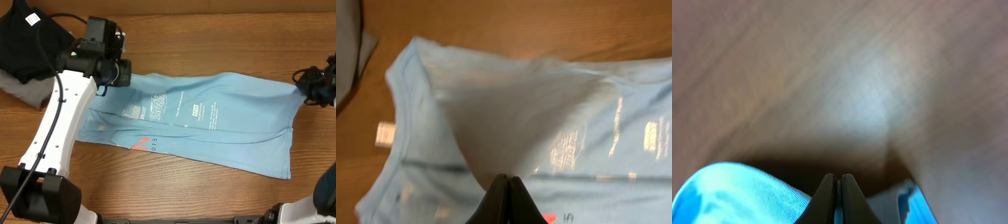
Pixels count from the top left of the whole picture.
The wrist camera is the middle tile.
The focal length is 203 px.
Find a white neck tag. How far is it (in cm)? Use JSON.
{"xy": [384, 134], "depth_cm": 27.5}
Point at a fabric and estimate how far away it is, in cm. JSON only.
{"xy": [515, 118], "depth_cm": 28.1}
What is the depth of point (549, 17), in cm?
28.9
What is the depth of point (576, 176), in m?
0.297
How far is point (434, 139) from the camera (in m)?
0.281
